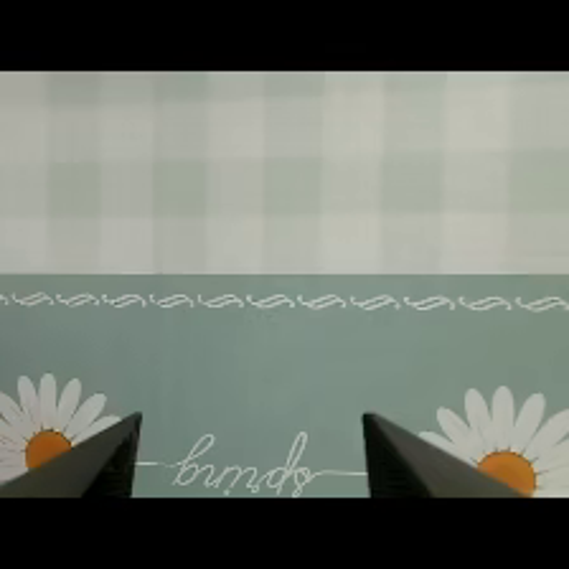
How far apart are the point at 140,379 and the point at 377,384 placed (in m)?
0.170

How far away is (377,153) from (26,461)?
1.115ft

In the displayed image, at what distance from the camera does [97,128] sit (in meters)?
0.433

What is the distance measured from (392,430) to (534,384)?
0.838ft

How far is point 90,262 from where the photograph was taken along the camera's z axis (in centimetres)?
43.5

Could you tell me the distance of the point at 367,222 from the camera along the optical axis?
0.403 metres

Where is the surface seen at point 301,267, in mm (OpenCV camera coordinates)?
(38, -34, 411)

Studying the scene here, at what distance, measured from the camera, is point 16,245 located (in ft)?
1.453

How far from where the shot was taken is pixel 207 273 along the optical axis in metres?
0.421

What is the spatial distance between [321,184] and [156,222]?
0.402ft

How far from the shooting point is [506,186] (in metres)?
0.389

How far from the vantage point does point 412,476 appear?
15.3 centimetres

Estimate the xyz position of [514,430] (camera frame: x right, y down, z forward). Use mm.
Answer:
(177, 76, 387)

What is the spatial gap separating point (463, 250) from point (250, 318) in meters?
0.153

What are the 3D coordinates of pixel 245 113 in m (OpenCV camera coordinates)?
(-0.001, -0.145, 0.416)

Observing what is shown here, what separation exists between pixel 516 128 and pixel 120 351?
1.032ft

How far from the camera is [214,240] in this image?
1.379ft

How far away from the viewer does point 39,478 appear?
140mm
